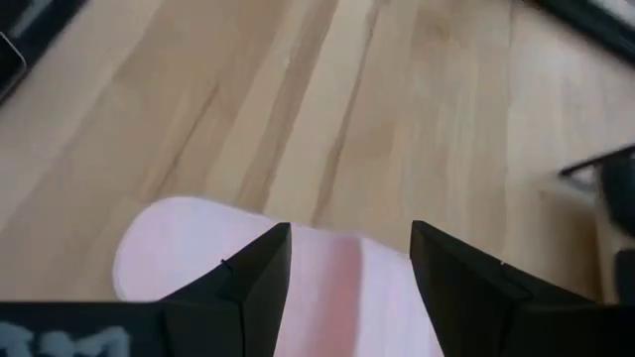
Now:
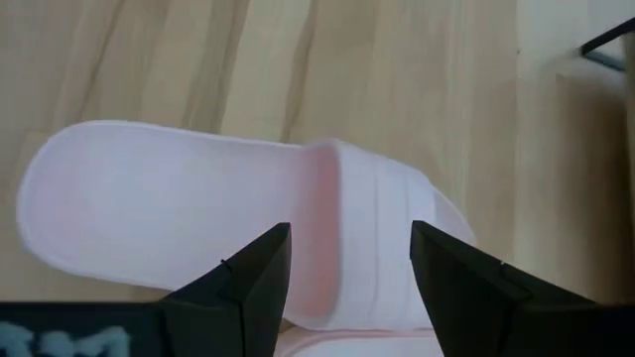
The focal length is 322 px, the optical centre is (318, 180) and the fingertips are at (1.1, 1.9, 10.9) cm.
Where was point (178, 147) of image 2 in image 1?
[233, 222]
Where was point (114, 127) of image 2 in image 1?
[190, 201]
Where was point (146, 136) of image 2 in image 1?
[211, 210]
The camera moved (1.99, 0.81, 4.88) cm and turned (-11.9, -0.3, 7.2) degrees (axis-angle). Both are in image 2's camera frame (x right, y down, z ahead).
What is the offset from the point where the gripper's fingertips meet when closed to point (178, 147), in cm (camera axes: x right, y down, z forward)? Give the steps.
In image 1: (233, 222)
Lens distortion: small
With the camera's turn undone = (233, 222) rotated by (11.9, 0.3, -7.2) degrees = (237, 165)
Parallax in x = 237 - 178 = 59 px
Pixels from centre = 237 - 318 = -81 px
Depth = (focal length · move right - pixels from centre · move ahead) / parallax = (322 · 1.99 - (-81) · 4.88) / 59 = (640.78 - (-395.28)) / 59 = 1036.06 / 59 = 17.6 cm
Right of the camera = (x - centre x) · depth / focal length = (178 - 318) · 17.6 / 322 = -7.7 cm
Down from the camera = (y - centre y) · depth / focal length = (147 - 180) · 17.6 / 322 = -1.8 cm
From the fingertips = (right, down, depth) - fingertips = (-7.7, -1.8, 17.6) - (1.1, 1.9, 10.9) = (-8.8, -3.7, 6.7) cm
Would the fingertips close on that exact spot? no
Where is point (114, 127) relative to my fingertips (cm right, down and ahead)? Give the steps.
In image 1: (190, 201)
Lens distortion: small
With the camera's turn undone = (190, 201) rotated by (11.9, 0.3, -7.2) degrees = (191, 150)
Parallax in x = 191 - 114 = 77 px
Pixels from centre = 191 - 318 = -127 px
Depth = (focal length · move right - pixels from centre · move ahead) / parallax = (322 · 1.99 - (-127) · 4.88) / 77 = (640.78 - (-619.76)) / 77 = 1260.54 / 77 = 16.4 cm
Right of the camera = (x - centre x) · depth / focal length = (114 - 318) · 16.4 / 322 = -10.4 cm
Down from the camera = (y - centre y) · depth / focal length = (127 - 180) · 16.4 / 322 = -2.7 cm
From the fingertips = (right, down, depth) - fingertips = (-10.4, -2.7, 16.4) - (1.1, 1.9, 10.9) = (-11.5, -4.6, 5.5) cm
Would the fingertips close on that exact spot? no
